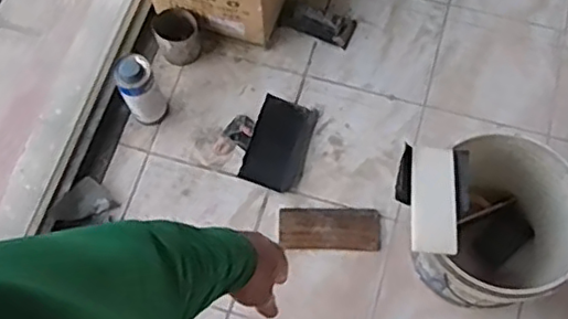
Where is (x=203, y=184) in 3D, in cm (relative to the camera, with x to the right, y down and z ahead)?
(-19.8, 6.2, 163.9)

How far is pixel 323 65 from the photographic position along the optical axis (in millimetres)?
1746

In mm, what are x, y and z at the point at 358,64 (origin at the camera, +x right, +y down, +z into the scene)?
(197, -250, 1746)

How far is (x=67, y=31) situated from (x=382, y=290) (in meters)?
1.422

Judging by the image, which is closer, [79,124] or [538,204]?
[538,204]

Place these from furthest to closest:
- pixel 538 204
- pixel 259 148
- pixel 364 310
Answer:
pixel 259 148
pixel 364 310
pixel 538 204

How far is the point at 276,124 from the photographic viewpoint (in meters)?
1.679

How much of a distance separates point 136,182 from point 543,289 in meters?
0.958

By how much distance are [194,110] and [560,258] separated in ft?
3.054

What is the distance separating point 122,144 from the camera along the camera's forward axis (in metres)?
1.673

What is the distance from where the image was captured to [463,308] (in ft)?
4.791

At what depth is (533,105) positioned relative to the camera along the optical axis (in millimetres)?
1695

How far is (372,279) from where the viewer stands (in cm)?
152.7

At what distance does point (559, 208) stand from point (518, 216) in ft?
0.590

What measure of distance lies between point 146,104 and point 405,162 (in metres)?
0.746

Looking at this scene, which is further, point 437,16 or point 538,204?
point 437,16

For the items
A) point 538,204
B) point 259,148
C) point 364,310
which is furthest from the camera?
point 259,148

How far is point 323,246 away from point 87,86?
722 mm

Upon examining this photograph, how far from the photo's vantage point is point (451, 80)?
5.630 feet

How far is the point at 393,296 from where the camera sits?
150.5 cm

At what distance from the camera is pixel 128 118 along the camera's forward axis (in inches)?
66.63

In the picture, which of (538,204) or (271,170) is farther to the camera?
(271,170)

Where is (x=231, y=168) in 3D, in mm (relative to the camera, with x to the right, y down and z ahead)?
(-131, 22, 1653)
